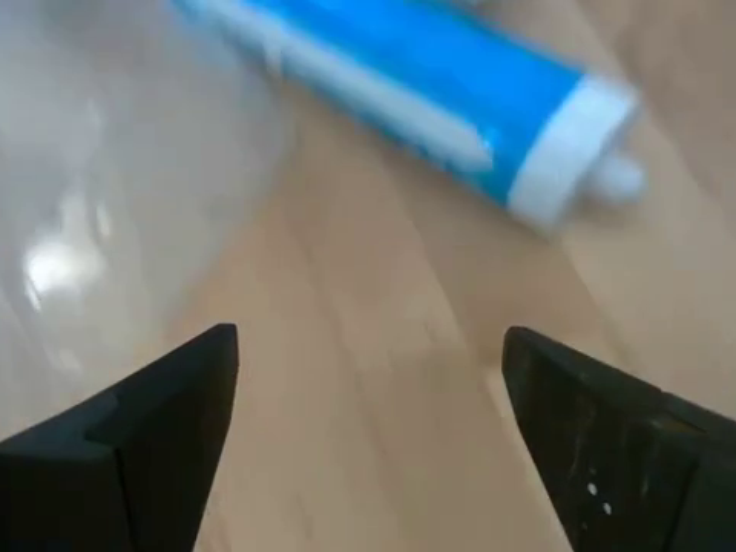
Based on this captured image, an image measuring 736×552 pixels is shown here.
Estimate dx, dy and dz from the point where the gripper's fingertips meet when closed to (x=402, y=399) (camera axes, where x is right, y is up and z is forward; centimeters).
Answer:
(1.2, -3.1, 9.4)

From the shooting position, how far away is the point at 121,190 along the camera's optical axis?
27.9cm

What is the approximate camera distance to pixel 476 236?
0.199m

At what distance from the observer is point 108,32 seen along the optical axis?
298 mm

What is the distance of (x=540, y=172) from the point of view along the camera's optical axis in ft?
0.502

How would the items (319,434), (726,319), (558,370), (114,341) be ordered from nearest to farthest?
(558,370)
(726,319)
(319,434)
(114,341)

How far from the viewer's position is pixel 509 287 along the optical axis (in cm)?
19.2

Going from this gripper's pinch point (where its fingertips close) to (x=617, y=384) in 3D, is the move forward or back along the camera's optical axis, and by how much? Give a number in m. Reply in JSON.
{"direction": "back", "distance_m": 0.030}

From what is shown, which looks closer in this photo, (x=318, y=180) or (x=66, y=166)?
(x=318, y=180)

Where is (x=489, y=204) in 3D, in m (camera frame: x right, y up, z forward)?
(0.047, 0.028, 0.198)

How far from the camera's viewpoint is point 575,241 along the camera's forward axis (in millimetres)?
185

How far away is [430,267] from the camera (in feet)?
0.672

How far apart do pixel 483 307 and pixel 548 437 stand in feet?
0.329

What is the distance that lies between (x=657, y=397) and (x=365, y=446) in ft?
0.489

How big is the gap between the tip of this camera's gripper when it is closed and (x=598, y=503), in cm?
4.8

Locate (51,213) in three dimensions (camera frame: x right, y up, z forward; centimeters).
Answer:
(-20.3, 4.0, 30.3)

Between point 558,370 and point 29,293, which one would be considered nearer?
point 558,370

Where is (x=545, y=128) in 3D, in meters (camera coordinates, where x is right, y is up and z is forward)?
(0.052, 0.043, 0.150)

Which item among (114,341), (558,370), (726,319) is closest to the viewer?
(558,370)

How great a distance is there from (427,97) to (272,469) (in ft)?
0.558

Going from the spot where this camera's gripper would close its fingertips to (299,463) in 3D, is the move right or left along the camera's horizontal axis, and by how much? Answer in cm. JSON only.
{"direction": "left", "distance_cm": 3.3}

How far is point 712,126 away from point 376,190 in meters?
0.120

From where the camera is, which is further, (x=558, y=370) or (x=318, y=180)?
(x=318, y=180)

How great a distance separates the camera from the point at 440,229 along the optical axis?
8.06 inches

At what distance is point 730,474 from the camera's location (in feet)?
0.193

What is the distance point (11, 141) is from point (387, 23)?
11.72 inches

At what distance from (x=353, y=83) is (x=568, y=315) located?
114 millimetres
